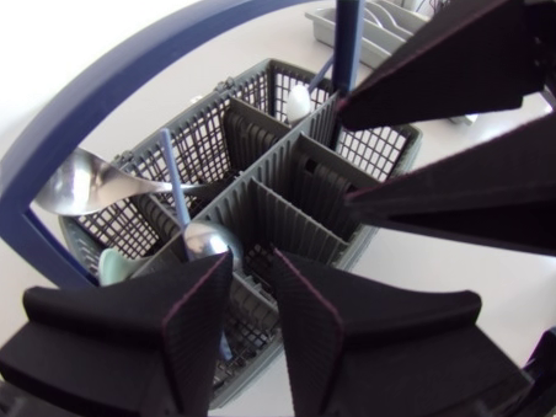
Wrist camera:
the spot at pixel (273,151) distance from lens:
17 centimetres
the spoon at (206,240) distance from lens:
13 centimetres
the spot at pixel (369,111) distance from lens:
8 centimetres
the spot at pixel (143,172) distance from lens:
18 centimetres
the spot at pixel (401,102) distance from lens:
8 centimetres
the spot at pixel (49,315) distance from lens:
3 centimetres
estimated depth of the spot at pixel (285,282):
9 centimetres
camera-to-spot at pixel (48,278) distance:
7 centimetres
